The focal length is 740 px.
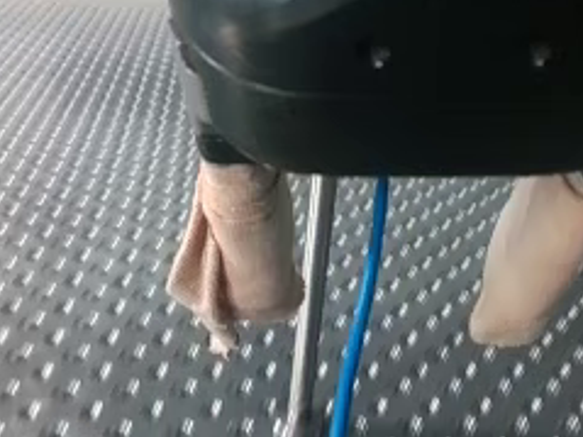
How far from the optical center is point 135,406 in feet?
0.854

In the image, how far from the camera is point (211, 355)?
28.7cm

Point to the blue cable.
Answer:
(357,345)

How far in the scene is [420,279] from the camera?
1.128 feet

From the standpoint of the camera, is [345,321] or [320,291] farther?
[345,321]

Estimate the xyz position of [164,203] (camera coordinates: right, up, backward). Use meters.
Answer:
(-0.066, 0.007, -0.394)

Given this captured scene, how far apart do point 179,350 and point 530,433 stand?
5.30 inches

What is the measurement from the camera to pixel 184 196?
0.404 m

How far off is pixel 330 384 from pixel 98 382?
0.084m

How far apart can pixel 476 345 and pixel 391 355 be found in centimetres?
3.7

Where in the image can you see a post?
[311, 284]

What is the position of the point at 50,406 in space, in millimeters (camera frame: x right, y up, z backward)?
(-82, -64, -258)

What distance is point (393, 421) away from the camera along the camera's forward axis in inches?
10.26

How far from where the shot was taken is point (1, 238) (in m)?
0.352

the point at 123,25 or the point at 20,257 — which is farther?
the point at 123,25

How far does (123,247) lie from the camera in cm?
35.2

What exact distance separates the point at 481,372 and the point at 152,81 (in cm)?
36.6

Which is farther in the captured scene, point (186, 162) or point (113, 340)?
point (186, 162)

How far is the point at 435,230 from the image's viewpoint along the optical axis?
0.388 meters
